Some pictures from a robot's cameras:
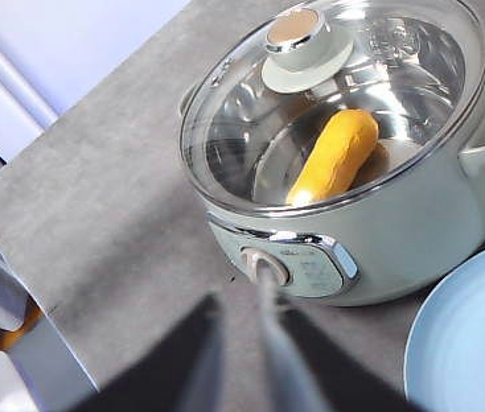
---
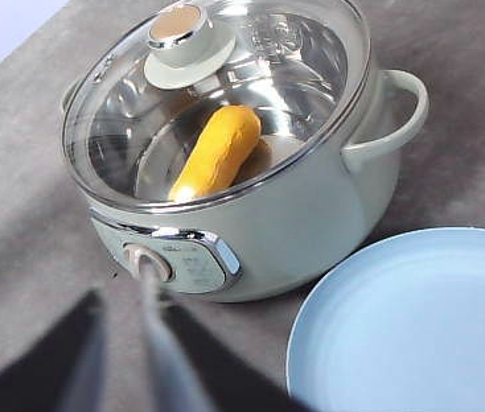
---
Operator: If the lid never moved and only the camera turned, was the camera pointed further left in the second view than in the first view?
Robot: No
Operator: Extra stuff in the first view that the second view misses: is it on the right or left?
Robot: Left
